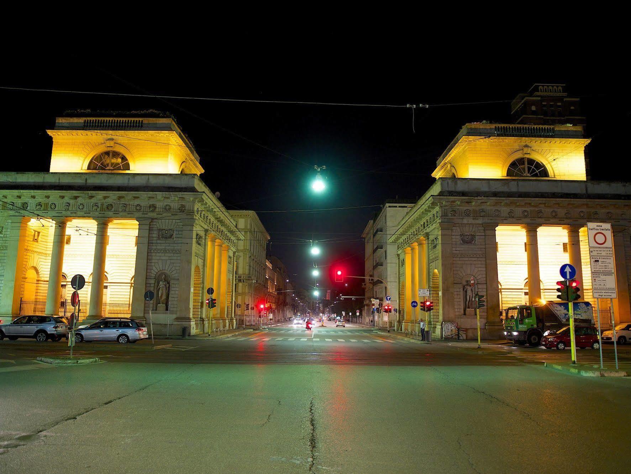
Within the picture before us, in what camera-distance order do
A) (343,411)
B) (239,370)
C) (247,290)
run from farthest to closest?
(247,290) → (239,370) → (343,411)

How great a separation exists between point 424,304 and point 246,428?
2855 cm

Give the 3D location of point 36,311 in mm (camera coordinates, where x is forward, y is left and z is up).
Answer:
(36579, 21681, -5778)

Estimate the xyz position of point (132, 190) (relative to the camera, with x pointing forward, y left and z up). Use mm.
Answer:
(34573, 13480, 3437)

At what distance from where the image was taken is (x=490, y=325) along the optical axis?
3408cm

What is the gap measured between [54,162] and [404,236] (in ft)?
110

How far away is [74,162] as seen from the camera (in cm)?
3783

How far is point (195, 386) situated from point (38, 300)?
3363 centimetres

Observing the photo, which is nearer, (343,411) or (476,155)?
(343,411)

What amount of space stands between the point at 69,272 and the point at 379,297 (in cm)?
4907

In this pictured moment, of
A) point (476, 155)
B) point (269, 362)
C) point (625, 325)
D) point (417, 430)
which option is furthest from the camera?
point (476, 155)

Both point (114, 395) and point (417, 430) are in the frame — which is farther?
point (114, 395)

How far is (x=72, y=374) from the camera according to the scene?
1255cm

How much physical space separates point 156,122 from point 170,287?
1302 cm

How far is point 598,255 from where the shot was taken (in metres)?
14.7

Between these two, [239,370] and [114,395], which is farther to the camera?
[239,370]

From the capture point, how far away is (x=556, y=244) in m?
41.2

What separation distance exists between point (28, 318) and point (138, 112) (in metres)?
18.4

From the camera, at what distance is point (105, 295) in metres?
41.1

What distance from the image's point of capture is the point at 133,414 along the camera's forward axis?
773cm

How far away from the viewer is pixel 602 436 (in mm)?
6700

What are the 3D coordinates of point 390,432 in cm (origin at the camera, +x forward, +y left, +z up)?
(674, -107, -280)

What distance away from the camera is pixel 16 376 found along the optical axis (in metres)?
12.0
